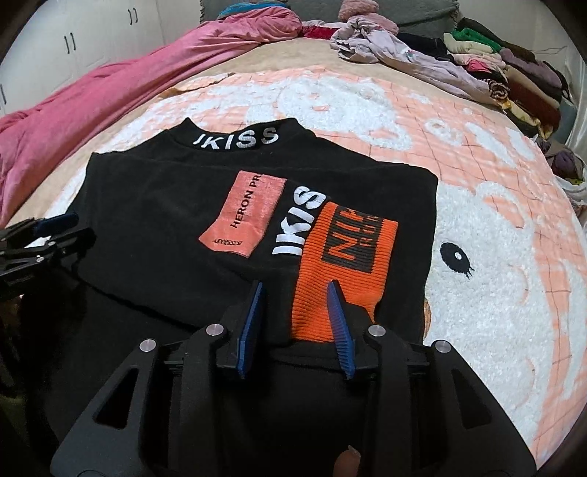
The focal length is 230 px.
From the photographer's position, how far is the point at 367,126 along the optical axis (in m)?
0.254

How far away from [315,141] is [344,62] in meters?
0.560

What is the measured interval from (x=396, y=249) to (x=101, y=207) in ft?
0.843

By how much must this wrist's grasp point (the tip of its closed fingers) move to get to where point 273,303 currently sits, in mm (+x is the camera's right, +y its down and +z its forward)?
(-11, -1, -17)

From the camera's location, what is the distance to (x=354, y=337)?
7.5cm

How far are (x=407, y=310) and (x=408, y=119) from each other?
28.8 cm

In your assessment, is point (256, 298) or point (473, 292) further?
point (473, 292)

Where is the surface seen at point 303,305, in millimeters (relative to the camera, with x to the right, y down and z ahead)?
(5, 36, 109)

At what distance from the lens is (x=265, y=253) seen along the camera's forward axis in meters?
0.134

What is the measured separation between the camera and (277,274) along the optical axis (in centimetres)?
11.9

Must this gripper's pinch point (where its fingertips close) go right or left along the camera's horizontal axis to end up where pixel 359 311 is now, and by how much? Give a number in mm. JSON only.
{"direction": "right", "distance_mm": 28}

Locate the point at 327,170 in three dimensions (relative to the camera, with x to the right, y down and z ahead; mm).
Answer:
(26, -50, 172)

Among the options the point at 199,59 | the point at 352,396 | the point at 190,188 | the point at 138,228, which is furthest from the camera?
the point at 199,59

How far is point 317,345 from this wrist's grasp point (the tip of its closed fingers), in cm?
3.3

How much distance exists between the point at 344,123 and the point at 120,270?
284 mm

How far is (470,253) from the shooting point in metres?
0.145

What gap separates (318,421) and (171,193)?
0.193 m

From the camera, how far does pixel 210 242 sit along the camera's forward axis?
0.458 ft

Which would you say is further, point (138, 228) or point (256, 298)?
point (138, 228)

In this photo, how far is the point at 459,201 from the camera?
0.177 m

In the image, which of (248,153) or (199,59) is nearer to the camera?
(248,153)

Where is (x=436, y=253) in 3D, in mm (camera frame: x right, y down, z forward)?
(110, 15, 148)

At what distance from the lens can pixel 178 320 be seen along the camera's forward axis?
11.2 centimetres

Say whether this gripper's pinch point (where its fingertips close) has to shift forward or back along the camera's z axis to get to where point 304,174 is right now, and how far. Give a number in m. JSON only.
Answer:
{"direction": "forward", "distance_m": 0.040}

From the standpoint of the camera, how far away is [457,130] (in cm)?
26.9

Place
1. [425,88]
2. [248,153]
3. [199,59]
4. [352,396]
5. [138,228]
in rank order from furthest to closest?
[199,59]
[425,88]
[248,153]
[138,228]
[352,396]

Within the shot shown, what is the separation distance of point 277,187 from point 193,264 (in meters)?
0.079
